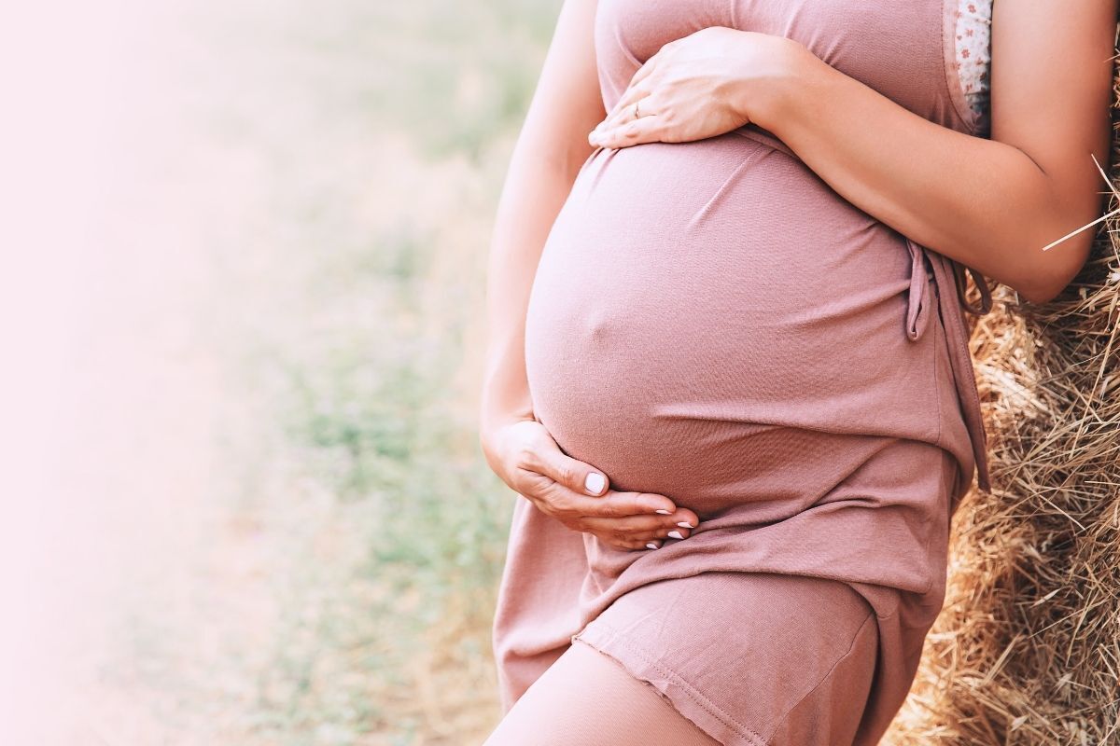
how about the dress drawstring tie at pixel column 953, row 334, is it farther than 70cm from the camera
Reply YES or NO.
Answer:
YES
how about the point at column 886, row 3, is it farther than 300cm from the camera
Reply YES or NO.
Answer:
NO
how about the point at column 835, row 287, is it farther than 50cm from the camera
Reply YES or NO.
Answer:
YES
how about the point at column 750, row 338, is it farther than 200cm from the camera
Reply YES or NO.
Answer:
NO
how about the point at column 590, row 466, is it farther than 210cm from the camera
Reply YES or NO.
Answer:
NO
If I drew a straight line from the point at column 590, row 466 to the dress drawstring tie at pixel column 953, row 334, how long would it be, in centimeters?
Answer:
The straight-line distance between the point at column 590, row 466 and the dress drawstring tie at pixel column 953, row 334 is 29.8cm.
